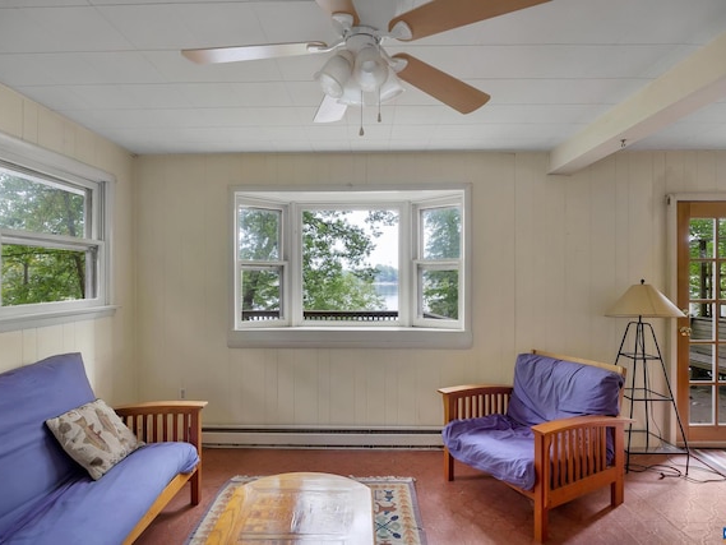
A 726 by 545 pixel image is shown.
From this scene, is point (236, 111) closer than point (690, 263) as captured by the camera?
Yes

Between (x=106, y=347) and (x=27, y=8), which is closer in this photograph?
(x=27, y=8)

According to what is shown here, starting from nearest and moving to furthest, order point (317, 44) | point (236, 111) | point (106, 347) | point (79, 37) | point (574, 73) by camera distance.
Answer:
point (317, 44)
point (79, 37)
point (574, 73)
point (236, 111)
point (106, 347)

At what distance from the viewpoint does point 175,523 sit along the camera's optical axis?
2150 millimetres

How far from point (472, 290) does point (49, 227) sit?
304 centimetres

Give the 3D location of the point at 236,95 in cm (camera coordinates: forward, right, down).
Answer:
(214, -71, -99)

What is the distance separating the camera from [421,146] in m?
3.02

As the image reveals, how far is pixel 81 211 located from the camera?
107 inches

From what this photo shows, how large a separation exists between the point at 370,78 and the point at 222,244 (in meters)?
2.28

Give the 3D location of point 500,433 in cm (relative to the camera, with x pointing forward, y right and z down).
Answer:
(255, 90, 105)

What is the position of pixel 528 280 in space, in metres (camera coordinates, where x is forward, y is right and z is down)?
(3.18, 1.34, 0.06)

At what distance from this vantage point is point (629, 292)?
2.90m

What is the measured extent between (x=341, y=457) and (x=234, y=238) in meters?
1.94

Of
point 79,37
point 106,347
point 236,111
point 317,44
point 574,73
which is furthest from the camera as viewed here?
point 106,347

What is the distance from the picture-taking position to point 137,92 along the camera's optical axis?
2.10 metres

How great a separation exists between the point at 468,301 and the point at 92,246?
291cm

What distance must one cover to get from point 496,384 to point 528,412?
38 cm

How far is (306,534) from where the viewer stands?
61.6 inches

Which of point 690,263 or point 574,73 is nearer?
point 574,73

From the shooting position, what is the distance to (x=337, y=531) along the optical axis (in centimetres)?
159

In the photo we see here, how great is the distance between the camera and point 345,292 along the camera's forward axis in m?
3.50

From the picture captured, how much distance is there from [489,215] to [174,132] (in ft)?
8.11

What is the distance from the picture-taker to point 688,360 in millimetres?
3141
